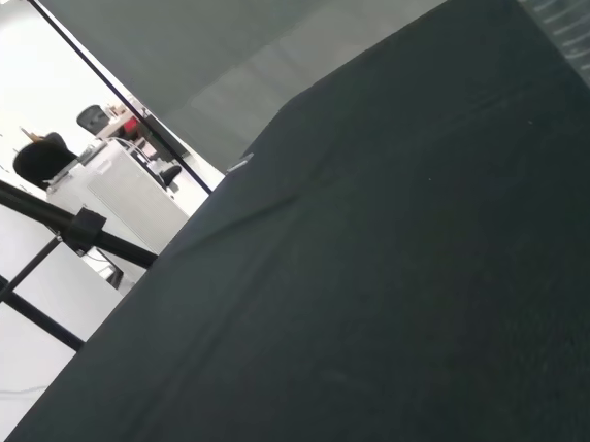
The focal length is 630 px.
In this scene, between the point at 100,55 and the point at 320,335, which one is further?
the point at 100,55

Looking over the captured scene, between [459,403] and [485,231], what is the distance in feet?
0.34

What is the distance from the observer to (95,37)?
2.42 metres

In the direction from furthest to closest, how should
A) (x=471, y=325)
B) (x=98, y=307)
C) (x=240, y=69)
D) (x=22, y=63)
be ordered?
(x=22, y=63) > (x=98, y=307) > (x=240, y=69) > (x=471, y=325)

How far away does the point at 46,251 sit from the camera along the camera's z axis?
0.74 metres

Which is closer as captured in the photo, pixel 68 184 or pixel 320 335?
pixel 320 335

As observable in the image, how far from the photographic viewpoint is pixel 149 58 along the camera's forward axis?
2.41m

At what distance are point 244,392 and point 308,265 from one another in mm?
103

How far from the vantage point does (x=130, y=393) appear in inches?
17.58

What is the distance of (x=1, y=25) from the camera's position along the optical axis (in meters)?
7.92

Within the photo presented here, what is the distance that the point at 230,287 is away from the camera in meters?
0.48

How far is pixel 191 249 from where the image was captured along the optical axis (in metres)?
0.64

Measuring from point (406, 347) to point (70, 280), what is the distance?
243.0 cm

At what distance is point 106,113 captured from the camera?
7780 millimetres

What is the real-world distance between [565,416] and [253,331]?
0.742ft

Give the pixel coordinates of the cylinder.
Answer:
[588,42]

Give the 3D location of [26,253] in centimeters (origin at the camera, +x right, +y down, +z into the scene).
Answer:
(-100.8, 12.5, 239.9)

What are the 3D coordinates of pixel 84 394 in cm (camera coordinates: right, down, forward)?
(-17.0, 14.0, 51.4)
